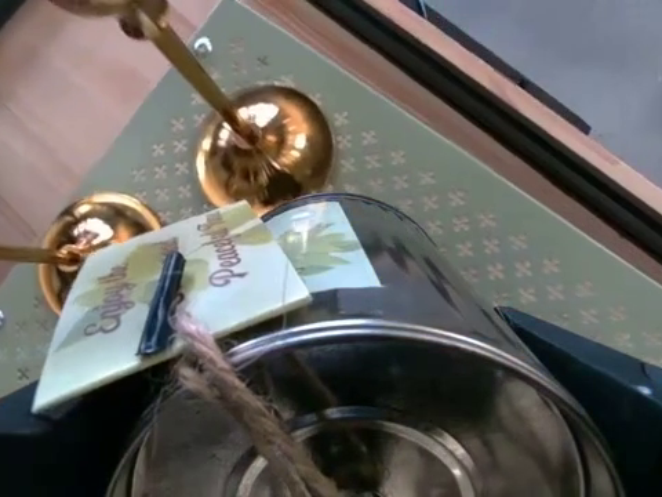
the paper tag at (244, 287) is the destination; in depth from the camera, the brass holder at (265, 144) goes closer
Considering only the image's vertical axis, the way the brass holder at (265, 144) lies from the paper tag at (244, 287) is up.
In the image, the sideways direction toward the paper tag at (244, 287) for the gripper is left.
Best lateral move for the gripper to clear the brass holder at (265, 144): right.
